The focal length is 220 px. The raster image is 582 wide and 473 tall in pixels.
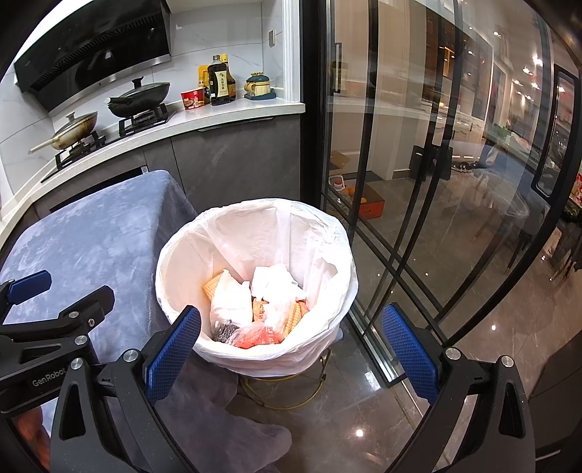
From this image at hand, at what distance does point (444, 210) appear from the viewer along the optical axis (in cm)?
40.8

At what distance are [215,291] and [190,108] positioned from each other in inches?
40.24

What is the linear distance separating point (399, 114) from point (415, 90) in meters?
0.084

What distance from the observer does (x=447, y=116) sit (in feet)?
1.029

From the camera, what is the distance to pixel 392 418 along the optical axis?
636 mm

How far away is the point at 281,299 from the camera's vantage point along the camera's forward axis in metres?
0.379

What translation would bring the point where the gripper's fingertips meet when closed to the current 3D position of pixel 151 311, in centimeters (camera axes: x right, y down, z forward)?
(-16.9, 4.3, 9.4)

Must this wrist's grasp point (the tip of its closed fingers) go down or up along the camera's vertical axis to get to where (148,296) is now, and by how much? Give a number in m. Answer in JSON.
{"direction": "down", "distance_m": 0.027}

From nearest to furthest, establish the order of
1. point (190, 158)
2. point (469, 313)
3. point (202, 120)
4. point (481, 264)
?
point (481, 264), point (469, 313), point (202, 120), point (190, 158)

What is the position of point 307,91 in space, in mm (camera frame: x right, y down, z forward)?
(61, -612, 756)

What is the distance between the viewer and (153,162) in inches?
27.82

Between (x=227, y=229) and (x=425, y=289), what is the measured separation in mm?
517

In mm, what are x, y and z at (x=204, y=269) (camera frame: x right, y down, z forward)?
(-150, 42, 366)

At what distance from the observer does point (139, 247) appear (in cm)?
28.9

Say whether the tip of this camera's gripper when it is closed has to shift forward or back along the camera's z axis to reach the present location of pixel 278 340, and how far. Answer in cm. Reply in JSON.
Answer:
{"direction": "forward", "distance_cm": 18.6}

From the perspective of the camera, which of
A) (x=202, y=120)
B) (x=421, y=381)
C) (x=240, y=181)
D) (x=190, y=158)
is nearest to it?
(x=421, y=381)

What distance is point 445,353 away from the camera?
0.062 meters

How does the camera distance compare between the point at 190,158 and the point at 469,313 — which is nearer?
the point at 469,313

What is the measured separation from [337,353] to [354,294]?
0.756 metres

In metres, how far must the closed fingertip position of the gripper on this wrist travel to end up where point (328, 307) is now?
0.114

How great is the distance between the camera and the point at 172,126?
2.121 feet

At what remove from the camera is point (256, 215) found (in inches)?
14.57

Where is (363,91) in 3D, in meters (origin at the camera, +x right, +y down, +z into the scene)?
(0.204, -0.436, 0.515)

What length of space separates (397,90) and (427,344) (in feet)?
1.842

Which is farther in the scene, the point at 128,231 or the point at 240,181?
the point at 240,181

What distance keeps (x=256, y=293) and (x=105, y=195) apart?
475 millimetres

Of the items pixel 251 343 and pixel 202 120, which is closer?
pixel 251 343
